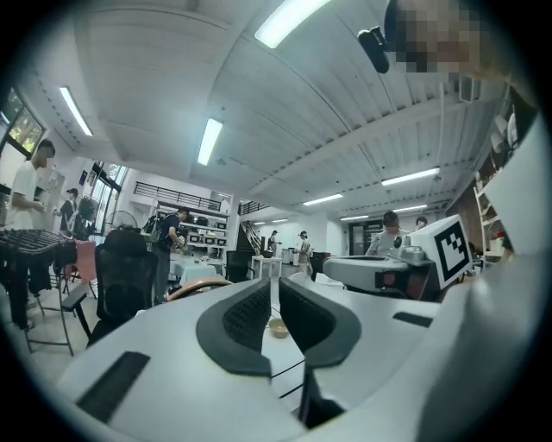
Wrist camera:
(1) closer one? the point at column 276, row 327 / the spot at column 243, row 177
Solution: Should be the point at column 276, row 327.
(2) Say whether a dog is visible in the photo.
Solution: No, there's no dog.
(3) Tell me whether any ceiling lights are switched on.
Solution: Yes, several are lit.
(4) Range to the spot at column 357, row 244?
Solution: Around 4.71 meters.
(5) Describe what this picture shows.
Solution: A fisheye view past a gripper's dark jaws shows a bright indoor workspace with several people, chairs, shelves and long ceiling lights.
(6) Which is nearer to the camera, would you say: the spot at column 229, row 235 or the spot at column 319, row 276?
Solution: Looks like the spot at column 319, row 276.
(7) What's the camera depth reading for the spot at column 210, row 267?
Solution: Close to 2.24 meters.
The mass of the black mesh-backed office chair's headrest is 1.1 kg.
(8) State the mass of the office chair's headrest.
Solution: The headrest's mass is 1.1 kg.
